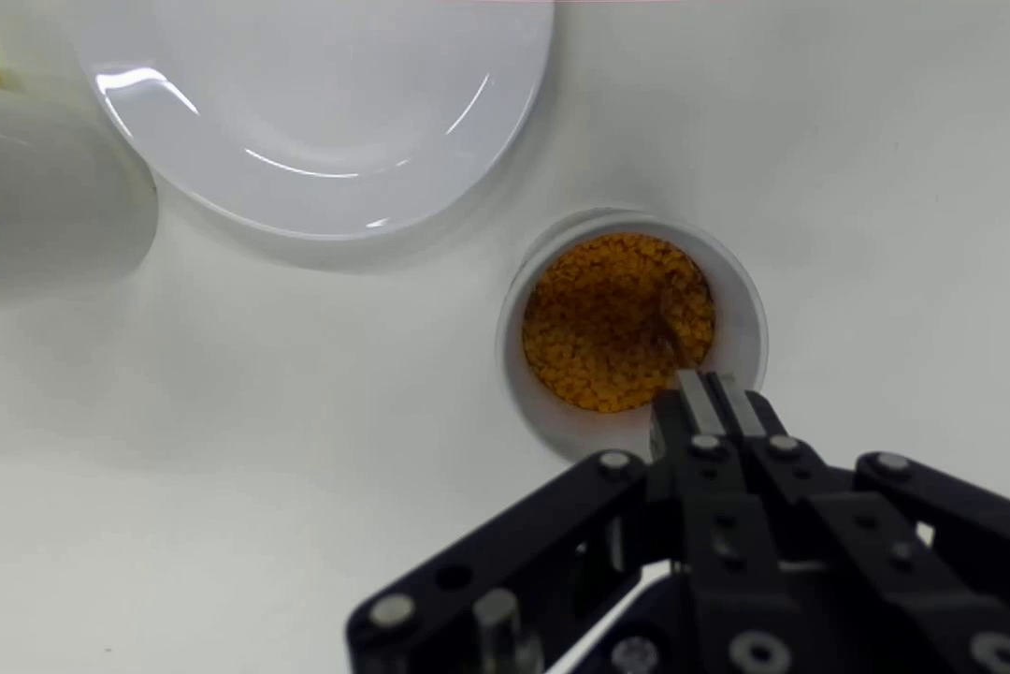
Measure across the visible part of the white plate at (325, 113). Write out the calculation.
Real span ≈ 16.6 cm
Edges: (113, 119), (523, 119)
Span in the image = 523 − 113 = 410 px
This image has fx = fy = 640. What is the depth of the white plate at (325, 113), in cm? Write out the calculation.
Distance = focal length × real span / span in the image = 640 × 16.6 / 410 = 25.9 cm
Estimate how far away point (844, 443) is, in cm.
32.6
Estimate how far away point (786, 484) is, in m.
0.112
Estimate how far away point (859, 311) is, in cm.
31.1
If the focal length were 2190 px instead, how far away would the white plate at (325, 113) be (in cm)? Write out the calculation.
Distance = focal length × real span / span in the image = 2190 × 16.6 / 410 = 88.7 cm
